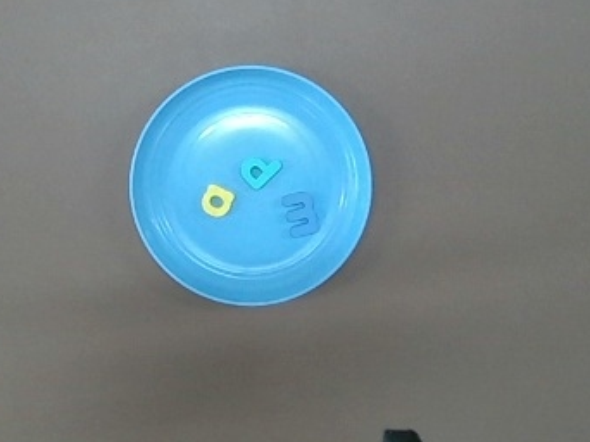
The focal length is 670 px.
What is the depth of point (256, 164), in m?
0.560
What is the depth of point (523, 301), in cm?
57.5
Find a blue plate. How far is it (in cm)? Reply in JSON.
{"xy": [251, 271], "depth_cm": 56.8}
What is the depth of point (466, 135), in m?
0.563
